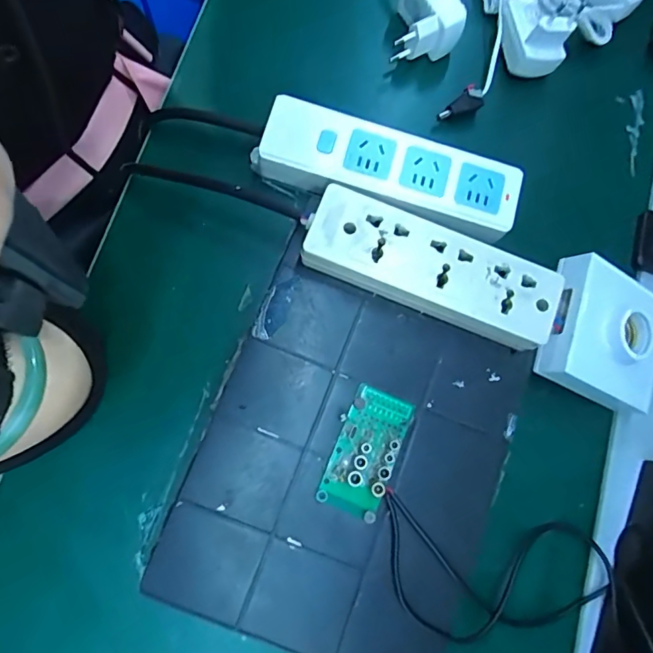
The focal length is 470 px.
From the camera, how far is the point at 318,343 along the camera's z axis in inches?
12.76

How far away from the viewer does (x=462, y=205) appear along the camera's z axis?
338mm

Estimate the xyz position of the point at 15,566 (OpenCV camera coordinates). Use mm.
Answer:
(-197, 152, 299)

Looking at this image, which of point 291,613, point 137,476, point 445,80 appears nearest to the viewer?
point 291,613

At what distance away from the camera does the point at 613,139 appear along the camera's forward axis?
1.386 ft

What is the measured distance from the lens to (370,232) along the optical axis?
306 mm

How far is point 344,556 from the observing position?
29.5 cm

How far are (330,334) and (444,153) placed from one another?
0.157 metres

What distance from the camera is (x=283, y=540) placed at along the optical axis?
0.295 meters

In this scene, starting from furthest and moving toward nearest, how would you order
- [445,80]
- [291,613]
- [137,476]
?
[445,80]
[137,476]
[291,613]

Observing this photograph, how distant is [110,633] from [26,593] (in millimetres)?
59

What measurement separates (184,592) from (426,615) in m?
0.148

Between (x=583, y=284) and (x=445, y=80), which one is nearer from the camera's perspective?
(x=583, y=284)

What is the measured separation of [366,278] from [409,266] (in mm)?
29

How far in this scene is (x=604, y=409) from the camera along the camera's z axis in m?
0.351

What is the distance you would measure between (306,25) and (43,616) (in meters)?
0.541

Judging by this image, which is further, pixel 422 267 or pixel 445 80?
pixel 445 80

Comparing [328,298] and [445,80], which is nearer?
[328,298]

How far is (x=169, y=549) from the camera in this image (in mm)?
288

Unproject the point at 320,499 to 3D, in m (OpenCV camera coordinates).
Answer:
(-0.004, 0.110, 0.300)

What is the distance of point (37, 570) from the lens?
0.984ft

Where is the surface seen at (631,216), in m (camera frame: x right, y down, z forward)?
(0.258, -0.093, 0.399)

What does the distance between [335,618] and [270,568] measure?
5.0cm
